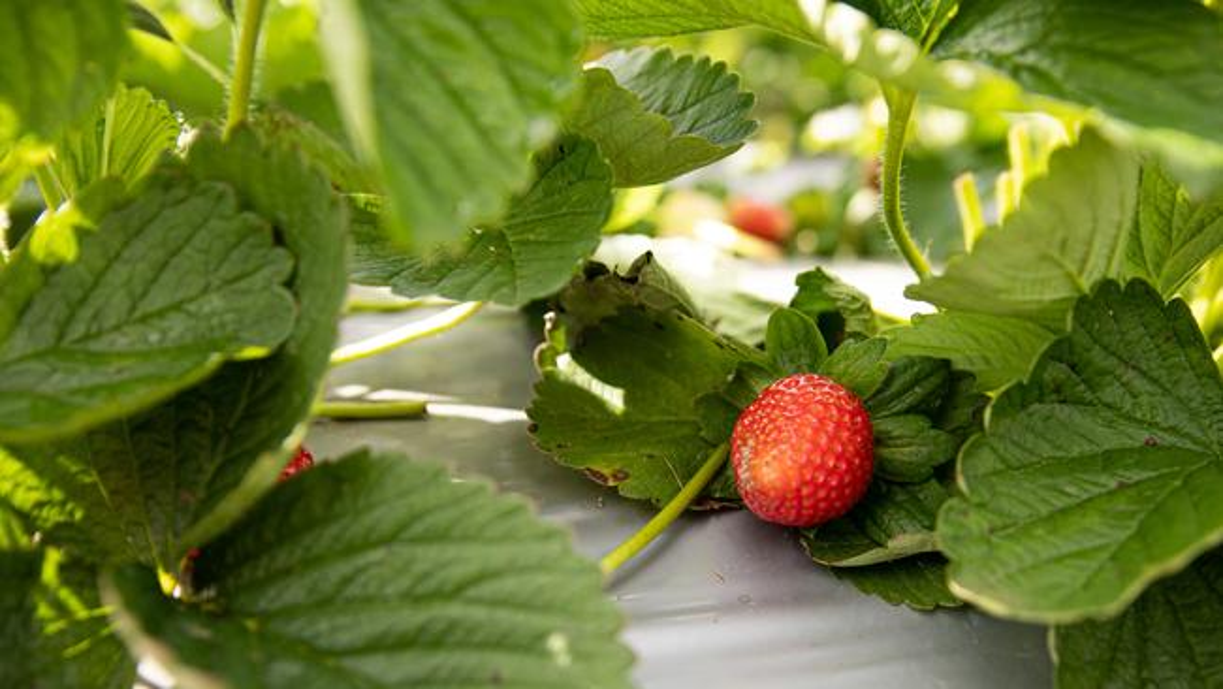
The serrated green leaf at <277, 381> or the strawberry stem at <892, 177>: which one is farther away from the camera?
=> The strawberry stem.
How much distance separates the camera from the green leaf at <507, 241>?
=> Roughly 40.3 centimetres.
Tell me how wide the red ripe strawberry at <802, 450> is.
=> Roughly 3.0 centimetres.
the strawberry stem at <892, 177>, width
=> Roughly 0.4 centimetres.
